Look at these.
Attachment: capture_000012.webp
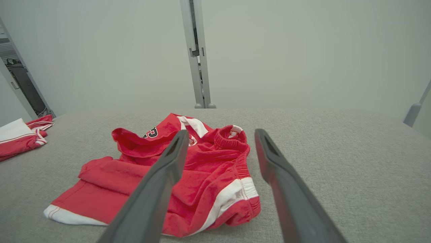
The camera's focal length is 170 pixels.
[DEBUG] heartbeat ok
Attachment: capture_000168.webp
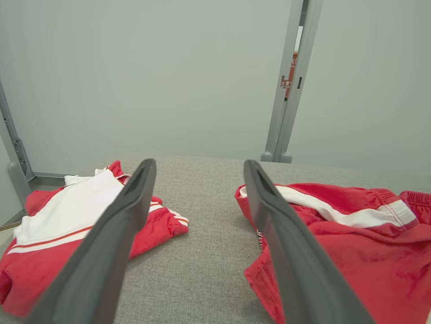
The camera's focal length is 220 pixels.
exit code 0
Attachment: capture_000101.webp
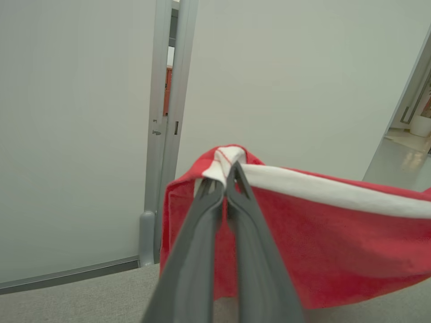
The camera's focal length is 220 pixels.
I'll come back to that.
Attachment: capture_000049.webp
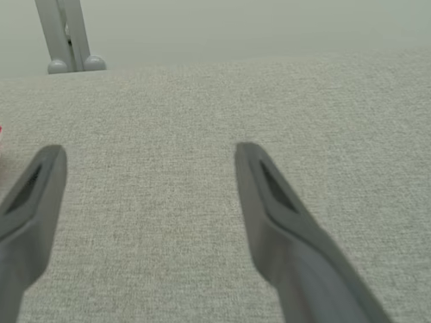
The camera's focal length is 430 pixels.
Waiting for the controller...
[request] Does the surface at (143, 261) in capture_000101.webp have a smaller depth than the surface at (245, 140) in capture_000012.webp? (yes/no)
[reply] No.
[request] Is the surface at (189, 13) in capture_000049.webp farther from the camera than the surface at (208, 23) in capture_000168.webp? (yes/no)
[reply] Yes.
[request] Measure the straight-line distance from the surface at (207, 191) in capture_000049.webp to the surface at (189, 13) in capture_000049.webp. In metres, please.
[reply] About 0.520 m.
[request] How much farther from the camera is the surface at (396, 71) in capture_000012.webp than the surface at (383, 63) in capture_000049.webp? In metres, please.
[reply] 0.214 m.
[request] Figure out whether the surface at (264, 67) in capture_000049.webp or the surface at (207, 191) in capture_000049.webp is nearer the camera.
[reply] The surface at (207, 191) in capture_000049.webp.
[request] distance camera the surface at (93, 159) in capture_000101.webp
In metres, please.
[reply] About 0.491 m.
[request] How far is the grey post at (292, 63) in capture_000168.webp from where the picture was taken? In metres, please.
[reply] About 0.672 m.
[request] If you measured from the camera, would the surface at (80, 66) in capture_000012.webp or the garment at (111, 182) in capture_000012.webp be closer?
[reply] The garment at (111, 182) in capture_000012.webp.
